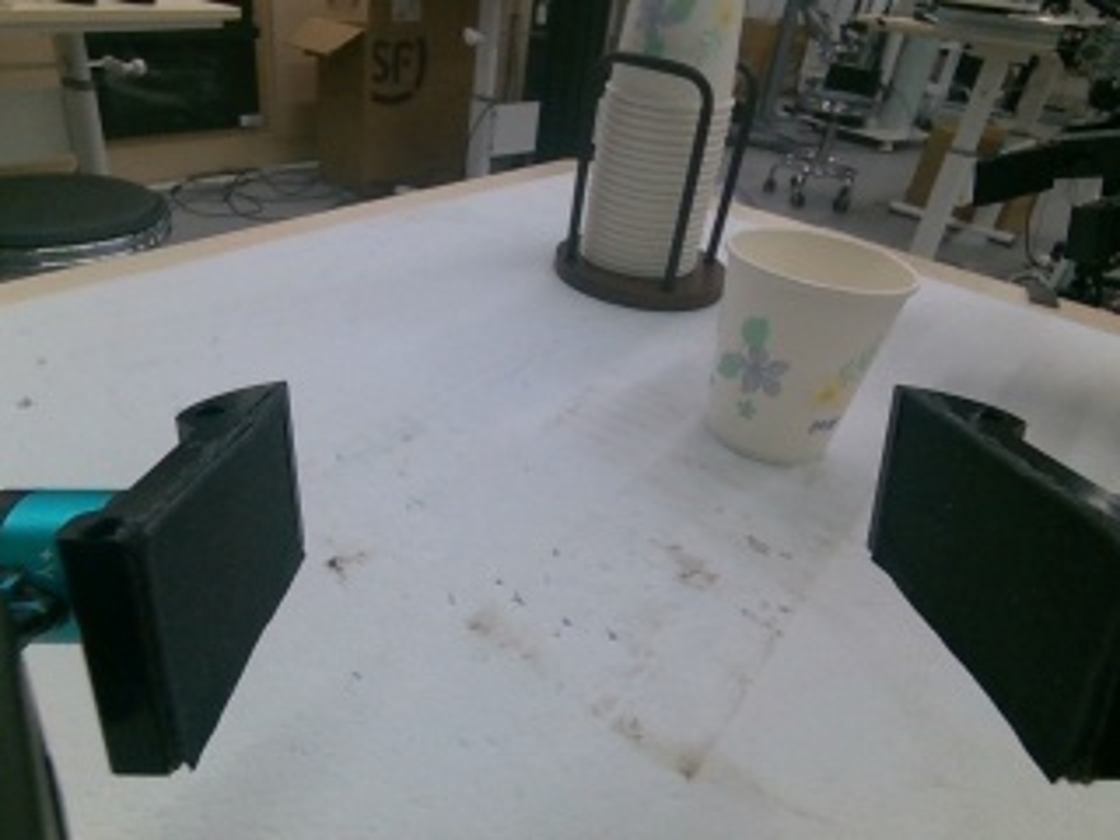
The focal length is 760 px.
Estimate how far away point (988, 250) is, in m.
3.015
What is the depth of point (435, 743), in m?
0.190
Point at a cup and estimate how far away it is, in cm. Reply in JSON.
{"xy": [820, 288], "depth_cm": 26.4}
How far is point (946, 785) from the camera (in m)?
0.195
